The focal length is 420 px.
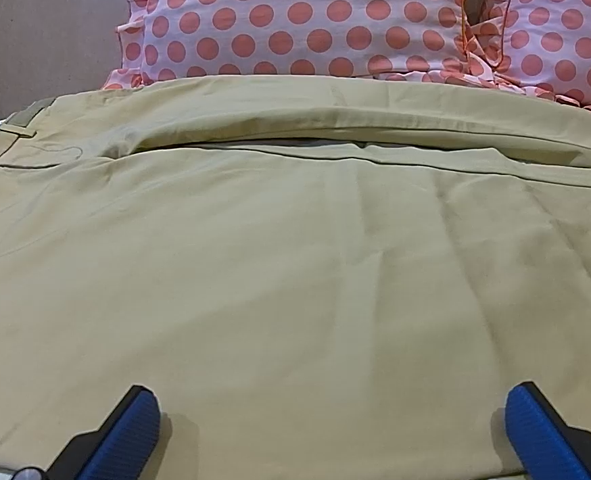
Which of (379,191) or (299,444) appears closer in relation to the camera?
(299,444)

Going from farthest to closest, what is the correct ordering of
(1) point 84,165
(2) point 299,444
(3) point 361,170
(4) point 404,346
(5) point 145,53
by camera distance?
1. (5) point 145,53
2. (1) point 84,165
3. (3) point 361,170
4. (4) point 404,346
5. (2) point 299,444

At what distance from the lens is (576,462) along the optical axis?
6.2cm

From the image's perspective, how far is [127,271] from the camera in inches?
6.58

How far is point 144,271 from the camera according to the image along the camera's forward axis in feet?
0.547

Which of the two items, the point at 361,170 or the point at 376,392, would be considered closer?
the point at 376,392

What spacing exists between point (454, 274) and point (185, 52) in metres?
0.443

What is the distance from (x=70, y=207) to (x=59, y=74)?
0.571 m

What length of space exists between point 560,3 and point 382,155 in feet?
1.244

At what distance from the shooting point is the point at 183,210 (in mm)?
204

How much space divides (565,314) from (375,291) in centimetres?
7.4

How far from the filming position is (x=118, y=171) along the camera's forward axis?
0.246m

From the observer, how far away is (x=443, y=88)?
0.325 meters

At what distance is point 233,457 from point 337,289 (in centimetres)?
7.2

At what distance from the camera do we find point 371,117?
0.867 feet

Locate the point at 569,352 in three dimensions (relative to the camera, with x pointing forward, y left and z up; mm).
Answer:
(114, -92, -36)

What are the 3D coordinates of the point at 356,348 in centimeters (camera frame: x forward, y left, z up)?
(12.4, -1.9, -3.3)

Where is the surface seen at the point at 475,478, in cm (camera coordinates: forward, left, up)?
(8.6, -4.5, -6.1)

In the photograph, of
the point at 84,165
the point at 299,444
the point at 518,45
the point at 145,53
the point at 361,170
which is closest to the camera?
the point at 299,444

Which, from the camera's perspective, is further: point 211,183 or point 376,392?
point 211,183

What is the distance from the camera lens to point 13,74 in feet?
2.030

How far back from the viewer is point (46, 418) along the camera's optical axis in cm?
10.6

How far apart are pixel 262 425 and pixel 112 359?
5.8cm
